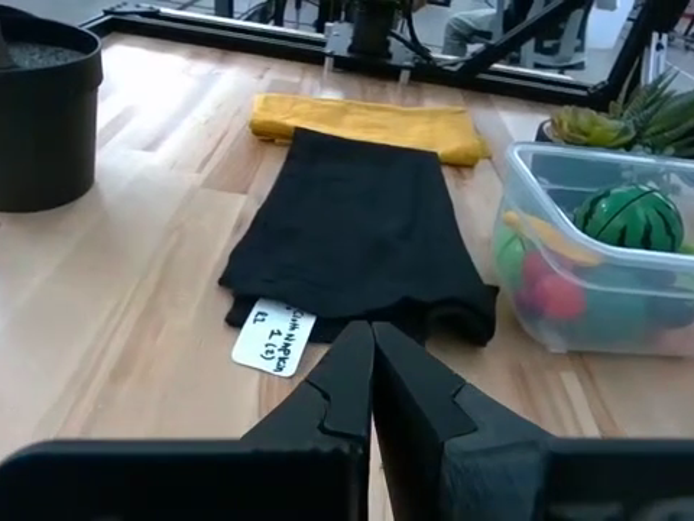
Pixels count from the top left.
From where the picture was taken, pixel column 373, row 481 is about 20.3 centimeters away.
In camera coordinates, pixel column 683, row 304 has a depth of 24.9 centimeters.
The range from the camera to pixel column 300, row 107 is 50.2 centimeters.
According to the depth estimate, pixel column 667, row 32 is 62.8 centimeters from the camera.
